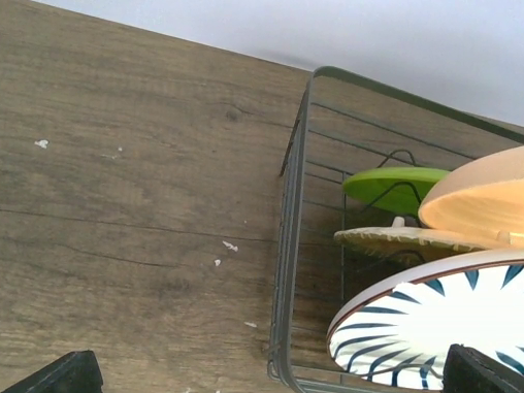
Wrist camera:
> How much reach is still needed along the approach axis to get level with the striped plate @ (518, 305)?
0.130 metres
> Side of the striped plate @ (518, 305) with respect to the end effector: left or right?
right
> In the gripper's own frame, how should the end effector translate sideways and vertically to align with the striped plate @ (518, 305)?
right 0.152 metres, then down 0.075 metres
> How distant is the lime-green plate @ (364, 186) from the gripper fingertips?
0.271 metres
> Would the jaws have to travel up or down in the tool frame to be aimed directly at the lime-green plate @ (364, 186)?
down
